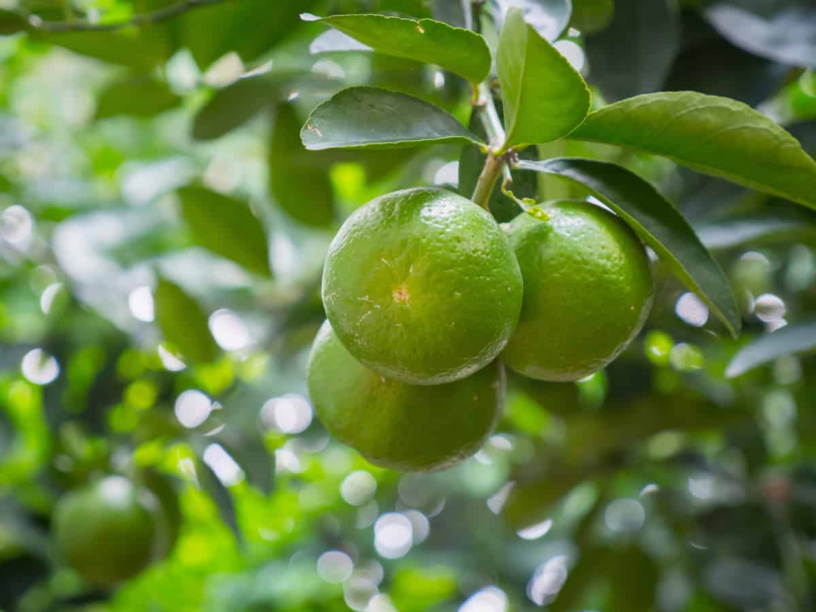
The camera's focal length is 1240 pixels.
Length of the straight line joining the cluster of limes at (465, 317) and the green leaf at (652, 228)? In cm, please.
6.2

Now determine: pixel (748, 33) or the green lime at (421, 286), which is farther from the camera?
pixel (748, 33)

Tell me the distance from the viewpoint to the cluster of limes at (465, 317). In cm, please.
31.4

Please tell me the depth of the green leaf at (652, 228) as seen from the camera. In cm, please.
33.7

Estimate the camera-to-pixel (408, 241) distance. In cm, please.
31.6

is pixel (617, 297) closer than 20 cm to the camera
No

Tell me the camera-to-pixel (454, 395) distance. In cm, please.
35.5

